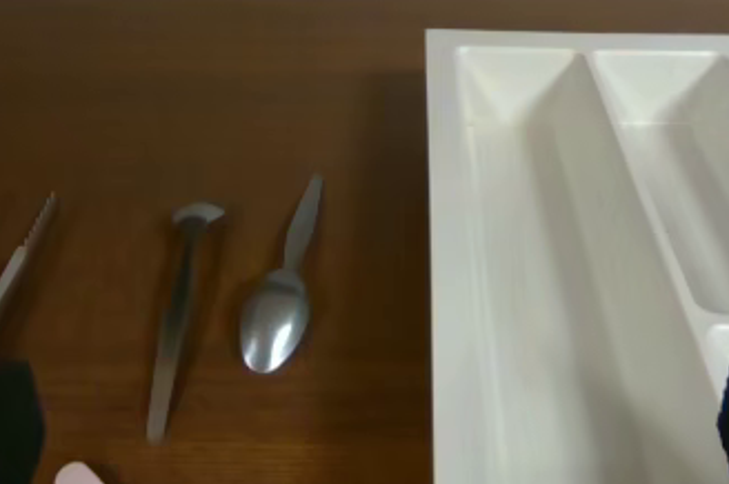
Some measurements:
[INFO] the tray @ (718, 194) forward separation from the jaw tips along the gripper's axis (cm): 26.5
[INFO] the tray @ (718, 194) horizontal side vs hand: right
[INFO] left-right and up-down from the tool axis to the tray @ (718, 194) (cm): 17.9 to the right, 12.6 down
